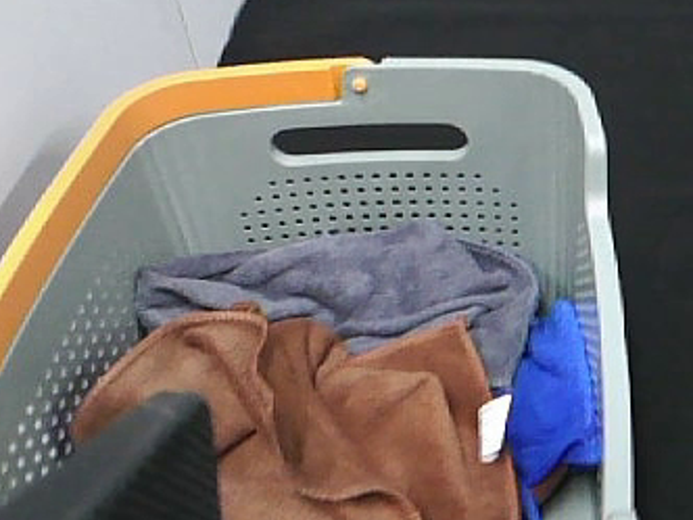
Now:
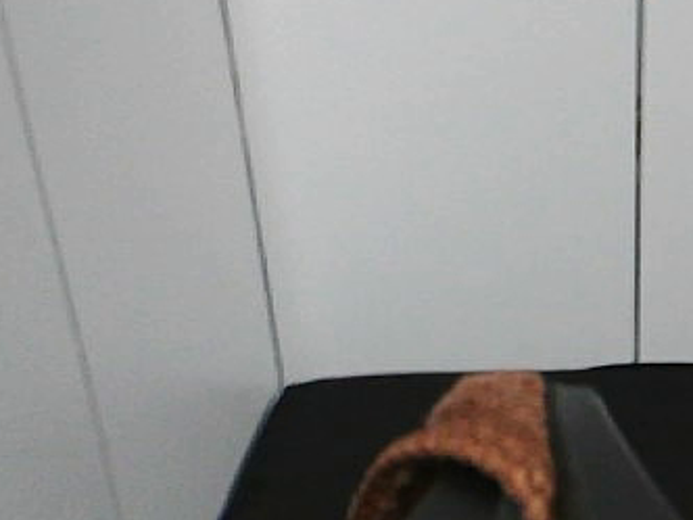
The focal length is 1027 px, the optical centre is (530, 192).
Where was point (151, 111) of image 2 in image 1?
out of view
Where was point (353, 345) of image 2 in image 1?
out of view
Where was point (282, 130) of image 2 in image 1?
out of view
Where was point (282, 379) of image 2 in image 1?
out of view
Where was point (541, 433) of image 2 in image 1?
on the gripper
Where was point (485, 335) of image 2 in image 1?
out of view
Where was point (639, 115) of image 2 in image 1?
out of view
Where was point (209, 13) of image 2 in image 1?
out of view
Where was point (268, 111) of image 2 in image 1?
out of view
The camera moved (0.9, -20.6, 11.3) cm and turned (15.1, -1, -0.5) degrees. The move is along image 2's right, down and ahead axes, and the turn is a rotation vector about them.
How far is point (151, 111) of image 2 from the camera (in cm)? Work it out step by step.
In image 1: out of view, so can't triangulate
Depth ~ 73.5 cm
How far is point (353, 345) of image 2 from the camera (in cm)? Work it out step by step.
In image 1: out of view, so can't triangulate
Depth ~ 108.2 cm
